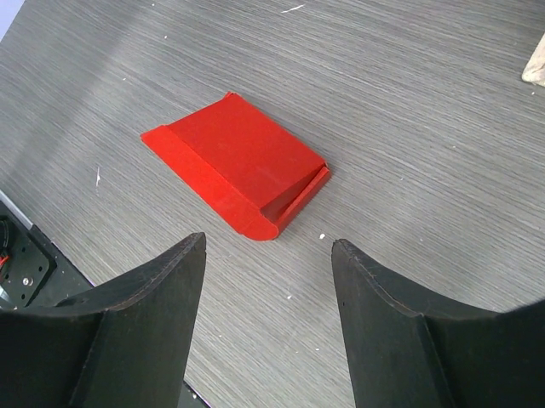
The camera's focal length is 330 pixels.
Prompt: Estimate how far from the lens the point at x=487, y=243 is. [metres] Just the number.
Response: 0.255

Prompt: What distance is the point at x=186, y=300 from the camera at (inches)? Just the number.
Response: 4.6

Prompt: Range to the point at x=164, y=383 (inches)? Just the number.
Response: 3.8

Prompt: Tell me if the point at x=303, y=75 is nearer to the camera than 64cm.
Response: yep

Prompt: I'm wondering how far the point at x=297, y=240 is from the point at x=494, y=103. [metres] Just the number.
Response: 0.199

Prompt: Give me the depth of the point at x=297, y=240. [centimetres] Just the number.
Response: 30.4

